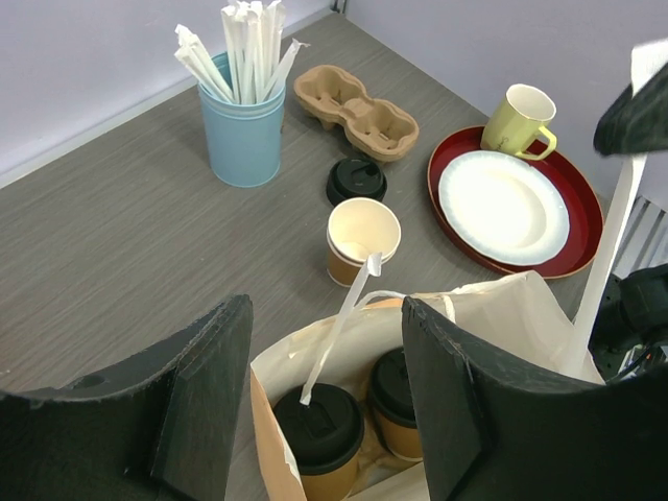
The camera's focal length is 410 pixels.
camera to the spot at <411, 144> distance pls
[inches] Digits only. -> 25.1
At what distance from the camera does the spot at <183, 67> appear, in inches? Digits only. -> 27.7
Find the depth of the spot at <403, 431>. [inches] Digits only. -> 14.8
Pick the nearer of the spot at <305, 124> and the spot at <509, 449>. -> spot at <509, 449>
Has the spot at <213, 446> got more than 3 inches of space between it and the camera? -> Yes
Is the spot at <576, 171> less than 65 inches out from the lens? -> Yes
